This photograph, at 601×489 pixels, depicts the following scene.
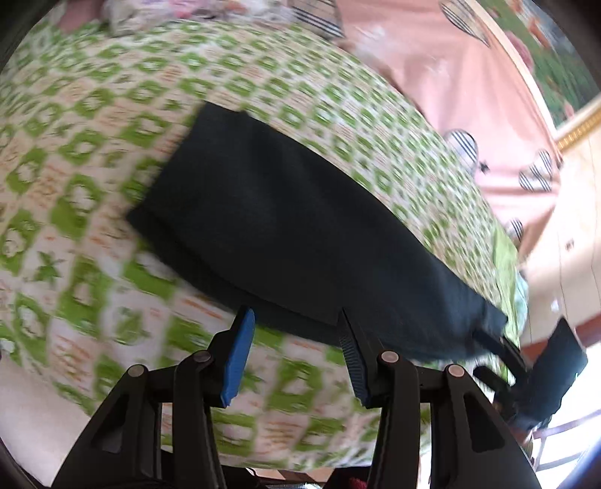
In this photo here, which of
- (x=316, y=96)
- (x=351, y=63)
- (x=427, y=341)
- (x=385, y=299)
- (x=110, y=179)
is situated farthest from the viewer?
(x=351, y=63)

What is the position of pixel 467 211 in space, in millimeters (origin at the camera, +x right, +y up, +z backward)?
(473, 112, -500)

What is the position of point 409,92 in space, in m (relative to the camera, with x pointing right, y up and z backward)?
(0.290, 0.405, -0.430)

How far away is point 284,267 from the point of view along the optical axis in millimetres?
165

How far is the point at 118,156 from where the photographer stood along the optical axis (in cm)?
13.2

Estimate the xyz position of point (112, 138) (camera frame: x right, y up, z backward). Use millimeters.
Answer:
(-156, 97, -132)

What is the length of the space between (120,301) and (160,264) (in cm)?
3.7

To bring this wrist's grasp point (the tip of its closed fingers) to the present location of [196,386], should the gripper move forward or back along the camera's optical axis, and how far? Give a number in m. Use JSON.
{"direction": "back", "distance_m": 0.072}

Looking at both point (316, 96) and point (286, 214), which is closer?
point (286, 214)

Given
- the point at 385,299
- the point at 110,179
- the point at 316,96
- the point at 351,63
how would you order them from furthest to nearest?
the point at 351,63 > the point at 316,96 > the point at 385,299 > the point at 110,179

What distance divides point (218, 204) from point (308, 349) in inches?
4.94

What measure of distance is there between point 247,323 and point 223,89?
264mm

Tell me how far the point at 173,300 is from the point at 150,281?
19 mm

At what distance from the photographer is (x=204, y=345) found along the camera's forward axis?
12.8cm

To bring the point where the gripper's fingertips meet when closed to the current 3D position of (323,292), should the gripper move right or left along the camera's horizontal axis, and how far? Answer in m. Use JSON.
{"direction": "right", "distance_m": 0.021}

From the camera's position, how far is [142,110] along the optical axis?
6.10 inches

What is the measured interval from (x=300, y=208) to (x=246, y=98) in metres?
0.175

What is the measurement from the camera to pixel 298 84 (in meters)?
0.297

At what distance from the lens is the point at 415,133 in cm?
43.7

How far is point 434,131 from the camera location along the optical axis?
0.473 metres

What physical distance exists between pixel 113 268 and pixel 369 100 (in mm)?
493

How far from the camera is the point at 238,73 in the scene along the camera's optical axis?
0.788 feet

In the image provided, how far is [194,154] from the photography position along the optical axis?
0.158 m

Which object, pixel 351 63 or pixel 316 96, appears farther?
pixel 351 63

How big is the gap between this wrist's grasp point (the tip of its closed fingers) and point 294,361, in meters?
0.052

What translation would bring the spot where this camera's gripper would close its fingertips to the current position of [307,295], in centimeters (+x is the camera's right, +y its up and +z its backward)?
(0.9, 0.3, -3.9)

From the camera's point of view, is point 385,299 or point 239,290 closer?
point 239,290
